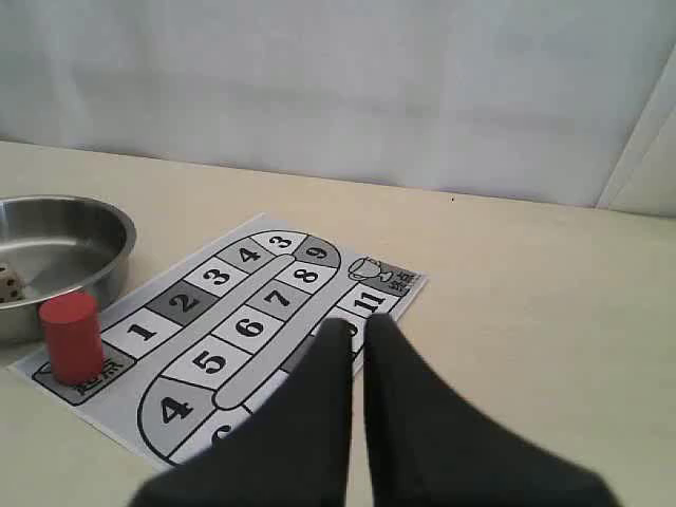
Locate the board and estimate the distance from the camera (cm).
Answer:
(248, 326), 43.2 cm

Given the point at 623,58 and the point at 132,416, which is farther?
the point at 623,58

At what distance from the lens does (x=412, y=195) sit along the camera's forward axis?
0.689 meters

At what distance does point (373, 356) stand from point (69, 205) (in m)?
0.484

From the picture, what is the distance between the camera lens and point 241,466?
0.060m

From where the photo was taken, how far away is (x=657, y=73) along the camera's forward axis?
60.7cm

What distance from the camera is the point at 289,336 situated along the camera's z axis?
427 millimetres

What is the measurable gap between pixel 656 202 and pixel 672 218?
0.125 feet

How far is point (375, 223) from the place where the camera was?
61.1 centimetres

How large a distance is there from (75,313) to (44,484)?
0.102 metres

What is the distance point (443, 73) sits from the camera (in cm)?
62.3

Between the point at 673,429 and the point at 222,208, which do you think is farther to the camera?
the point at 222,208

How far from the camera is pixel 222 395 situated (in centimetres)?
36.7

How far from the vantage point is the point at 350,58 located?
0.622 meters

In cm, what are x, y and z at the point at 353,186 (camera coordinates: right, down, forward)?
(2.2, -6.3, 69.6)

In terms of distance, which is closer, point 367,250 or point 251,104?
point 367,250

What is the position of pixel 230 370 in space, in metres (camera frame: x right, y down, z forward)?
(-0.079, 0.101, 0.388)

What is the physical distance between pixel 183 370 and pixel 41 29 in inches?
19.19
